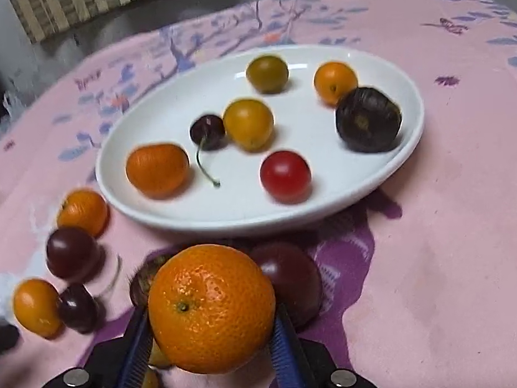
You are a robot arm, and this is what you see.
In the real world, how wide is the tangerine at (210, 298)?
~1.7 in
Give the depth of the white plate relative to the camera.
~8.4 in
